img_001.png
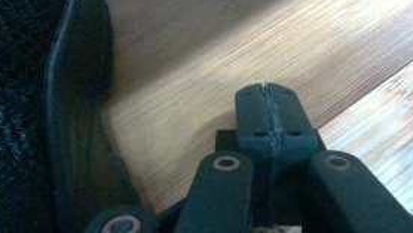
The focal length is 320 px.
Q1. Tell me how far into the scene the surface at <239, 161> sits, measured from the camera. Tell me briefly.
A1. It's 7.2 cm away.

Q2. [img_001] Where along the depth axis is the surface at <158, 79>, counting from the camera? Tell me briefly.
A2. Roughly 14.1 cm.

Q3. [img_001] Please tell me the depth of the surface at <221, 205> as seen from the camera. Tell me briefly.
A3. 5.9 cm or so.

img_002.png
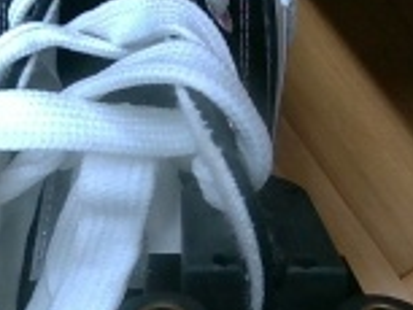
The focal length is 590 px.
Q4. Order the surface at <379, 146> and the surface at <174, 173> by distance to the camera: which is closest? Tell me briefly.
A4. The surface at <174, 173> is closer.

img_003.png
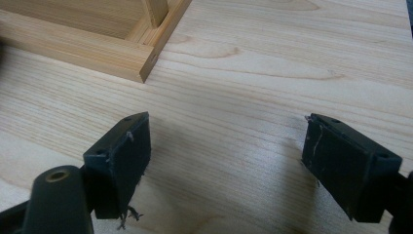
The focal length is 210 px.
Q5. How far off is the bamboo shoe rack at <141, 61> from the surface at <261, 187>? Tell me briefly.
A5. Straight line: 9.2 cm.

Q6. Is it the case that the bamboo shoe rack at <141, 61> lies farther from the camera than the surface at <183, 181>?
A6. Yes.

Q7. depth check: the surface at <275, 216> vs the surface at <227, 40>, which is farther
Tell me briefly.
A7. The surface at <227, 40> is the farther one.

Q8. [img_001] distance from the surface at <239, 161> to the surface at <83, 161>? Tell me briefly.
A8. Around 4.8 cm.

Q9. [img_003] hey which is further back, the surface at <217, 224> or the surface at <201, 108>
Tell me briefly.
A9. The surface at <201, 108> sits farther back.

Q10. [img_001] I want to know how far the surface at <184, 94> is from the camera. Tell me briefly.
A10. 13.4 cm or so.

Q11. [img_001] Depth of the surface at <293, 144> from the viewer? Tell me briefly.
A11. Depth: 7.6 cm.

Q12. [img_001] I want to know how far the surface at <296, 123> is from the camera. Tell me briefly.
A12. Close to 8.0 cm.

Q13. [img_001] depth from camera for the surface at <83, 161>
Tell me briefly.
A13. I'd say 9.6 cm.

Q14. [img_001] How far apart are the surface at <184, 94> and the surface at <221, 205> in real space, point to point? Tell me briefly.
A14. Roughly 8.0 cm in a straight line.

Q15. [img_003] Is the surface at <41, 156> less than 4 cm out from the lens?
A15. No.

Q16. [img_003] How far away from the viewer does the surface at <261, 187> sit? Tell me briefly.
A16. Roughly 9.7 cm from the viewpoint.

